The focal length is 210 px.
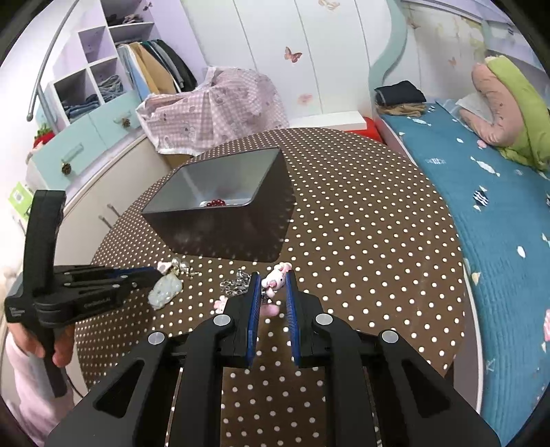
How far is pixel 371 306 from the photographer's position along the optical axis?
137 millimetres

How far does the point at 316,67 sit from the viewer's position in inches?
45.17

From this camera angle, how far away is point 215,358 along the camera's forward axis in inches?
2.31

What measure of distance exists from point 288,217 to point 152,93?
4.147 feet

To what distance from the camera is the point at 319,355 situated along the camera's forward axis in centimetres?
6.3

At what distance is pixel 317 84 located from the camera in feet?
4.069

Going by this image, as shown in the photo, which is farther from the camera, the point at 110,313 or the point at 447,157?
the point at 447,157

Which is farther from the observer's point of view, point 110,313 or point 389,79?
point 389,79

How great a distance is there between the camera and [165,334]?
0.218 feet

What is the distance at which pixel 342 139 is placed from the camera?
12.92 inches

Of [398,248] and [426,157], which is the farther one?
[426,157]

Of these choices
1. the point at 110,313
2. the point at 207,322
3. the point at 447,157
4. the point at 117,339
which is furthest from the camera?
the point at 447,157

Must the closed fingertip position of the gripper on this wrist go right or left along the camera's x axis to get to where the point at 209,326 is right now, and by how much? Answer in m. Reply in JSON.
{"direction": "left", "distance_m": 0.025}

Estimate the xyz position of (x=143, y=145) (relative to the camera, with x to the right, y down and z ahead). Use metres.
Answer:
(-0.675, -0.441, 0.915)

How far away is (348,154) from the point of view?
28.9 cm

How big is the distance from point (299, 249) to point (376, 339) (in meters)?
0.133

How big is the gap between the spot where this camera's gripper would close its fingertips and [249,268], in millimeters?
71

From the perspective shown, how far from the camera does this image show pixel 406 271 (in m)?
0.145

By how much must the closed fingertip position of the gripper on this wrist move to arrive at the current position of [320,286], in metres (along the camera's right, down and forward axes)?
(0.038, 0.010, 0.034)

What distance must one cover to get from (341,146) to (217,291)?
0.278 metres

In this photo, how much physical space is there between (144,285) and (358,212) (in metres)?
0.233

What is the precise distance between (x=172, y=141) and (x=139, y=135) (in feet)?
0.885

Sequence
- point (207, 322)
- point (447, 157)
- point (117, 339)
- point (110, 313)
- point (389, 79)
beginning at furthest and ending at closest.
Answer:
point (389, 79), point (447, 157), point (110, 313), point (117, 339), point (207, 322)

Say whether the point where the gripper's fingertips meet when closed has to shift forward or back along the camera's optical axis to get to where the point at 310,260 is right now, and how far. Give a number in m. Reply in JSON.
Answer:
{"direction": "forward", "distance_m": 0.054}

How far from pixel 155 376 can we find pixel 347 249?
17.0 centimetres

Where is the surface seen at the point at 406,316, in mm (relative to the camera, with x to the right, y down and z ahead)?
(97, 63, 120)

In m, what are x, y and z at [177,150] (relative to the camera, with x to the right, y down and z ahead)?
(-0.480, -0.404, 0.962)
